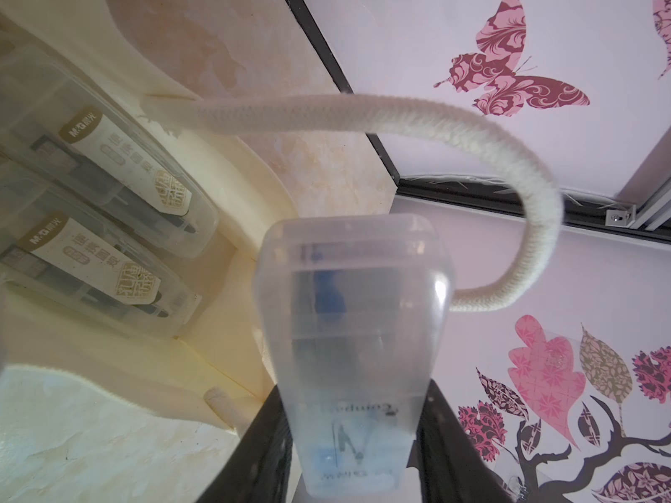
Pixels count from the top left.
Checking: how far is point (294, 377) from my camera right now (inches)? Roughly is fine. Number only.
3

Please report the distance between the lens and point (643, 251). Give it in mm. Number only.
448

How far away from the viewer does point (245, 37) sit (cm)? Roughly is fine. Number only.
26

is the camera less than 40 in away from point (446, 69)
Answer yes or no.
Yes.

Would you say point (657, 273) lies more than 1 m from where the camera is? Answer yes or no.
No.

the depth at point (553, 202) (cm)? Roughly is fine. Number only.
8

